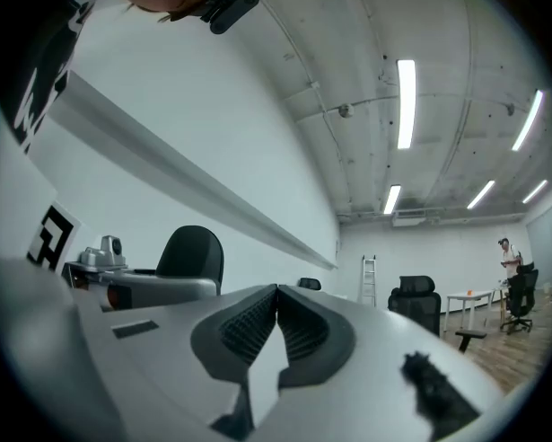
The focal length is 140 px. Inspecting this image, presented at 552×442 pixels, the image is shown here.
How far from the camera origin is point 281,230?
1303 millimetres

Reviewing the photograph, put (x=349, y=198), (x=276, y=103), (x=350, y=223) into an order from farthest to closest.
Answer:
(x=350, y=223) → (x=349, y=198) → (x=276, y=103)

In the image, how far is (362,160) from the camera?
92.15 inches

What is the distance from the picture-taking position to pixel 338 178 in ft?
9.062

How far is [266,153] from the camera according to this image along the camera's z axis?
3.494ft

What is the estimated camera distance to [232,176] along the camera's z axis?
0.758 meters

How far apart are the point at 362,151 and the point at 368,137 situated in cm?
32.9

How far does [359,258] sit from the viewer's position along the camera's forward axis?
411.4 cm

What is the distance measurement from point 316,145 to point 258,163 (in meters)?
1.683

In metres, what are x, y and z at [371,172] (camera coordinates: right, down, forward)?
(2.141, -1.072, 2.556)

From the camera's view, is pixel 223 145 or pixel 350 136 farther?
pixel 350 136

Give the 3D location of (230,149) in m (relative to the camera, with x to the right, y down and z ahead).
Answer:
(-0.283, -0.435, 0.746)

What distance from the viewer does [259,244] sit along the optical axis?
116.7 cm

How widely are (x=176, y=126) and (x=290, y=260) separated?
5.330 ft

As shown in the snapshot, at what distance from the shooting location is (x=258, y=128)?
992 mm

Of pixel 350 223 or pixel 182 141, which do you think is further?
pixel 350 223

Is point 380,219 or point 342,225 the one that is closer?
point 380,219

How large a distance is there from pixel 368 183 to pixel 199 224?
3584 mm

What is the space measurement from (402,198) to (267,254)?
4.207 m

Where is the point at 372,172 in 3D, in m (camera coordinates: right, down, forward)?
(2.171, -1.086, 2.525)

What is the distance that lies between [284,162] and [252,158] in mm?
504

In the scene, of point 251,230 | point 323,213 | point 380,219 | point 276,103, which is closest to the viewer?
point 251,230

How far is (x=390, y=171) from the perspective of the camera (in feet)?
7.763
